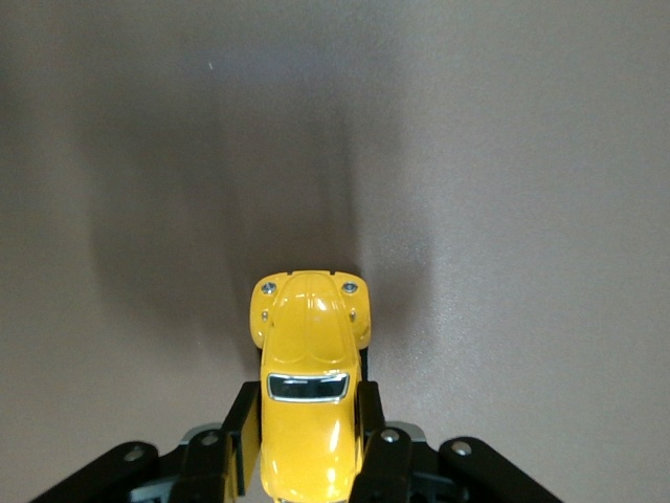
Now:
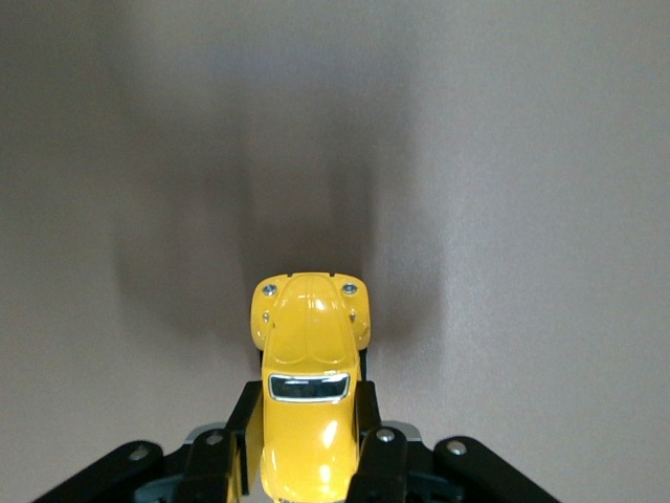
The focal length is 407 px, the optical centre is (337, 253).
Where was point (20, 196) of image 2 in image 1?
out of view
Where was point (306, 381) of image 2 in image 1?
moved
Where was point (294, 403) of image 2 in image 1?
moved
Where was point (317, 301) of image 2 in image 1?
moved
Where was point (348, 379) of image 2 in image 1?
moved
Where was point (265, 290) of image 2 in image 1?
moved
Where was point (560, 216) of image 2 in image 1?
out of view
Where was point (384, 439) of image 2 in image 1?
on the gripper
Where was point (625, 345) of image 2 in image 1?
out of view
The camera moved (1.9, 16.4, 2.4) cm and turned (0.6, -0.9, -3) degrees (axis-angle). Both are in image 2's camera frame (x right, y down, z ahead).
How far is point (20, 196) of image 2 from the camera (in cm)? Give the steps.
Match in image 1: out of view, so can't triangulate
Estimated depth ≈ 16.9 cm
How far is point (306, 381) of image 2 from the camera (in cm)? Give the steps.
Match in image 1: it moved, so can't triangulate
Estimated depth ≈ 13.9 cm
